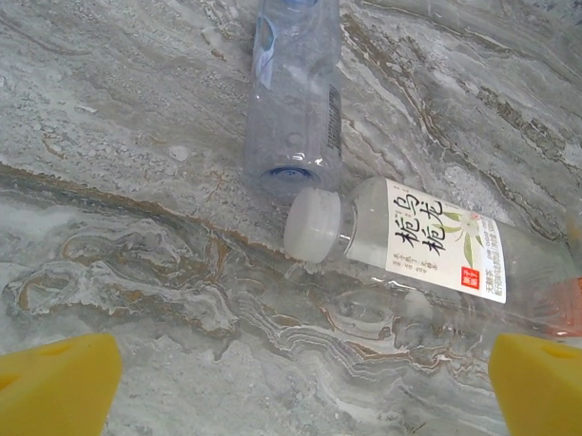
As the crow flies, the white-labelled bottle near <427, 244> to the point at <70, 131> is 7.9in.
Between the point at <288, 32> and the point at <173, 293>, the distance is 6.5in.
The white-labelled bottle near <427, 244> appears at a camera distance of 7.9in.
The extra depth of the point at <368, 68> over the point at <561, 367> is 9.3in.
